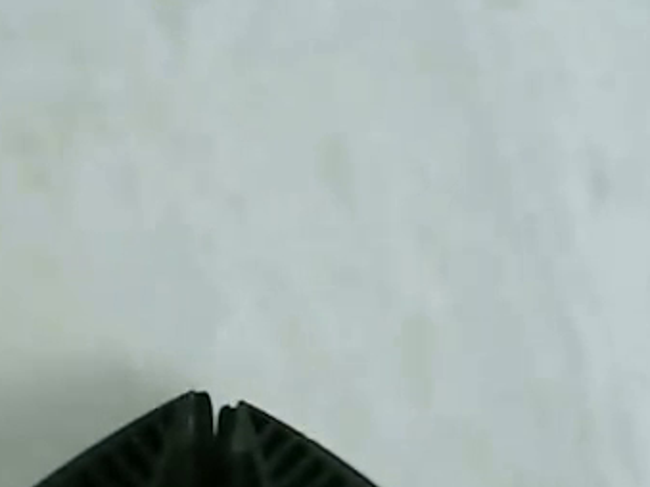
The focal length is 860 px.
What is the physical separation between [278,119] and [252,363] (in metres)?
0.04

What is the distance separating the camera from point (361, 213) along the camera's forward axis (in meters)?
0.14

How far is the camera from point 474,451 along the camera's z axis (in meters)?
0.14

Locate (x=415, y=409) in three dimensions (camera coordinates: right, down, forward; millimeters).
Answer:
(14, 26, 136)

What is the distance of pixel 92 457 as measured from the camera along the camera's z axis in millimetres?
110

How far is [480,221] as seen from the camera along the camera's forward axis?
14.2cm

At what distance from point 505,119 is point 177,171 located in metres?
0.05

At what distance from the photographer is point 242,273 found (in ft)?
0.46

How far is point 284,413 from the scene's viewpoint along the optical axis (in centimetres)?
13.5

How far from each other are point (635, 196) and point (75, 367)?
9.4 cm

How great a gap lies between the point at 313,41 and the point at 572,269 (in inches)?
2.22

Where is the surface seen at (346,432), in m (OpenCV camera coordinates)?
(0.003, 0.030, 0.135)

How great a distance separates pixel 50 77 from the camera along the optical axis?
145 mm

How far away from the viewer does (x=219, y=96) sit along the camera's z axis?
14.5 centimetres

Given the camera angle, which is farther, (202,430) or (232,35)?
(232,35)

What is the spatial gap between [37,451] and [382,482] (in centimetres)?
5.5

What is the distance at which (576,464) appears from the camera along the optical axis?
0.14 meters

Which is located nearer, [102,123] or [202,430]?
[202,430]

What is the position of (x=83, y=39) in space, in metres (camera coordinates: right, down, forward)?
(-0.041, -0.034, 0.147)

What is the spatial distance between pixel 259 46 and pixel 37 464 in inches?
3.05
